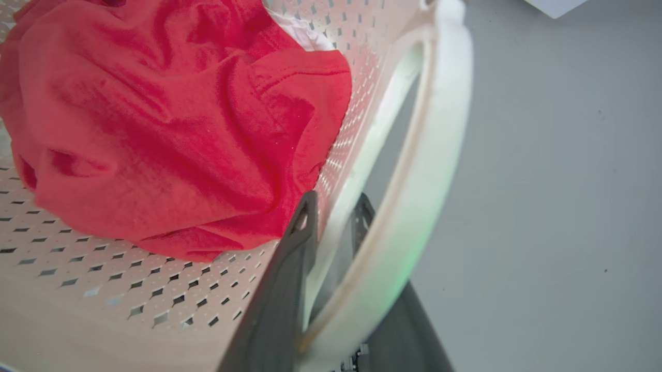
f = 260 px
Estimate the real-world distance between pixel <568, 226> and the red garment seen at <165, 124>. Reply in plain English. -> Around 56.8 centimeters.
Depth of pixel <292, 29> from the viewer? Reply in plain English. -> Approximately 22.1 centimeters.
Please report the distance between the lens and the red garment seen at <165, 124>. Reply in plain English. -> About 17.4 centimeters.
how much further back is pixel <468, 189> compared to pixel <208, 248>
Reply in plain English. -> My estimate is 22.0 centimeters.
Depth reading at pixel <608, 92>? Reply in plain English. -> Looks like 41.7 centimeters.
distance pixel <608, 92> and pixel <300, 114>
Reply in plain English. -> That's roughly 56.2 centimeters.
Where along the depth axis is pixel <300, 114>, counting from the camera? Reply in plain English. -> Approximately 19.6 centimeters.
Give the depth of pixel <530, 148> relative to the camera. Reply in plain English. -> Around 42.1 centimeters.
